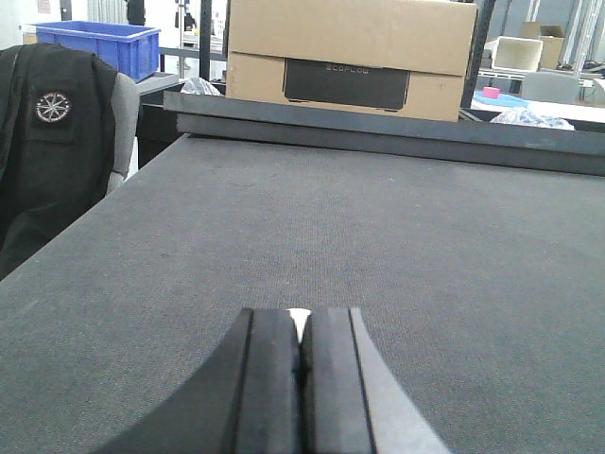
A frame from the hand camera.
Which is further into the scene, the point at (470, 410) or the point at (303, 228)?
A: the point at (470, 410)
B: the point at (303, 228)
B
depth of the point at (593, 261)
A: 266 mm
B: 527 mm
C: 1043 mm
B
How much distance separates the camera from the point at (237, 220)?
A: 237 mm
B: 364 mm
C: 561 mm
C
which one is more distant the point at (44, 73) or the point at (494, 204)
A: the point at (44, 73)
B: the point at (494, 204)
A
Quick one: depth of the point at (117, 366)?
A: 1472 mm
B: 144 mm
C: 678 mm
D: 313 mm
D
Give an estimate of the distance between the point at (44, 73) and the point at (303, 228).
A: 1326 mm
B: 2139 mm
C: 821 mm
C
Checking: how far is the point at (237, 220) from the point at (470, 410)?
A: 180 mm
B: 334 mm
B
